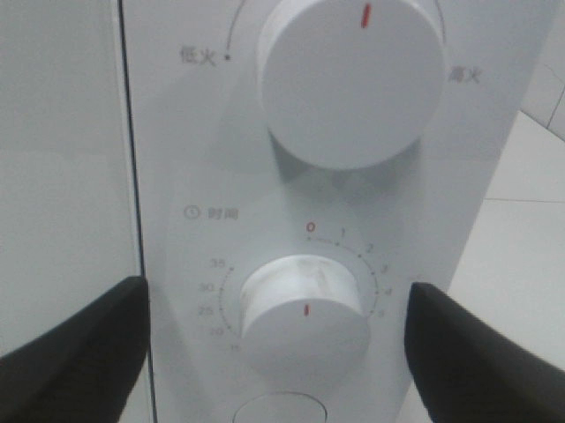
Prompt: Find the large white round power knob and give the pixel.
Response: (x=353, y=79)

Prompt: the depth at the point at (x=356, y=313)?
Response: Around 11.7 cm

Prompt: Compute the depth of the small white round timer dial located at (x=305, y=308) in camera coordinates.
Response: Around 11.4 cm

